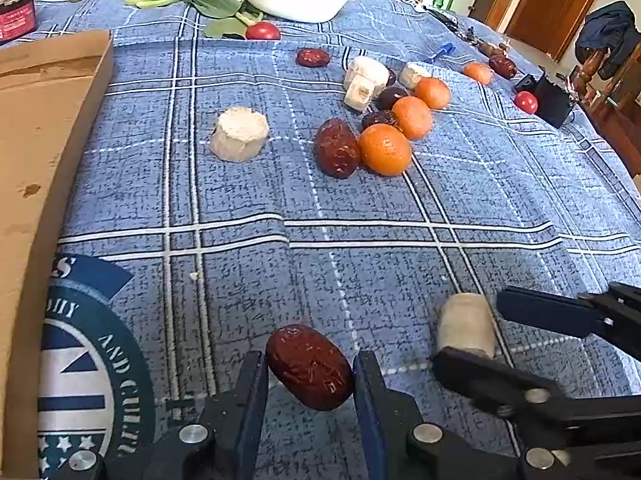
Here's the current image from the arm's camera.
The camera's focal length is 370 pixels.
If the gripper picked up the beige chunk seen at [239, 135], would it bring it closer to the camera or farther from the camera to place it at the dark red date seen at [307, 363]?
Closer.
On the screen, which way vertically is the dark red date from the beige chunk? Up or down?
Down.
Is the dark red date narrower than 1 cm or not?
Nope.
